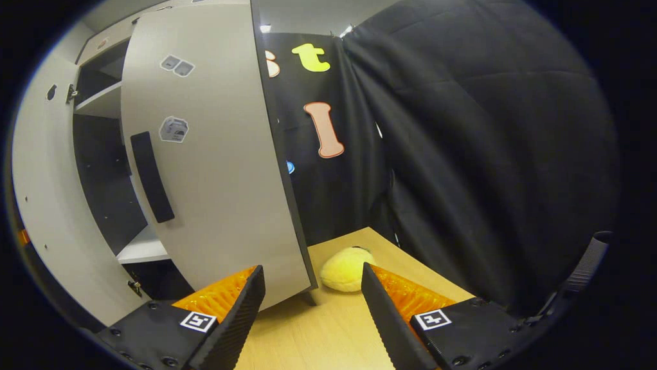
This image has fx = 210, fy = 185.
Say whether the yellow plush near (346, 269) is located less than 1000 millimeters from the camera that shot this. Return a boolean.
true
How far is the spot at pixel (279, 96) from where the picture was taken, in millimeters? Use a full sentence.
In this image, the depth of the spot at pixel (279, 96) is roughly 840 millimeters.
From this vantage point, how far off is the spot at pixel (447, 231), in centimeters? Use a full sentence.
In camera coordinates, the spot at pixel (447, 231) has a depth of 80.3 centimeters.
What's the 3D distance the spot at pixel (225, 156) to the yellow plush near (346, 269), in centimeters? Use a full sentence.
The straight-line distance between the spot at pixel (225, 156) and the yellow plush near (346, 269) is 51.9 centimeters.
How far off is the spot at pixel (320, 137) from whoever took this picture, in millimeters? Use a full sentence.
The distance from the camera to the spot at pixel (320, 137) is 933 millimeters.
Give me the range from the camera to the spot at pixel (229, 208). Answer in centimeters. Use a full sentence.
The z-distance from the camera to the spot at pixel (229, 208) is 31.6 centimeters.
